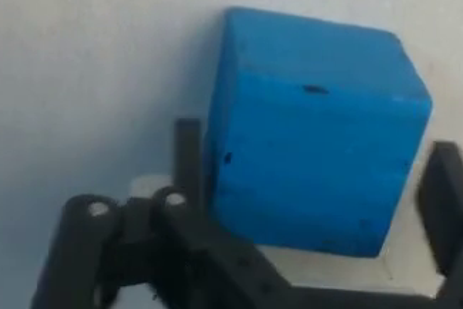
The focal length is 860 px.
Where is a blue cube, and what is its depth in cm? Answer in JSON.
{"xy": [319, 106], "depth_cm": 21.6}
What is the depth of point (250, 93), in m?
0.215
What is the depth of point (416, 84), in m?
0.224
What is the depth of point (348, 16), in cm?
25.4
